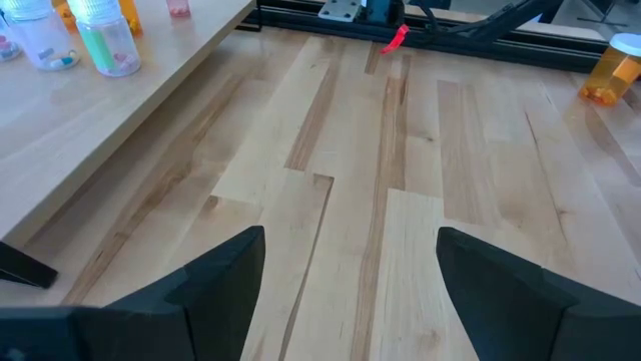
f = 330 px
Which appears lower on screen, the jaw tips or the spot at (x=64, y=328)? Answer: The spot at (x=64, y=328) is lower in the 2D image.
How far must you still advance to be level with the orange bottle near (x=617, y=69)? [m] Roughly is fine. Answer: Around 0.27 m to go.
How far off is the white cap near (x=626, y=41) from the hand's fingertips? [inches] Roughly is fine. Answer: Roughly 17 in.
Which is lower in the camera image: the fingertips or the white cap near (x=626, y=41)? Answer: The fingertips are lower in the camera image.
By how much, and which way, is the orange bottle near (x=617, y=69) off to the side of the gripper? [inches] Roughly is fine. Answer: About 12 in right.
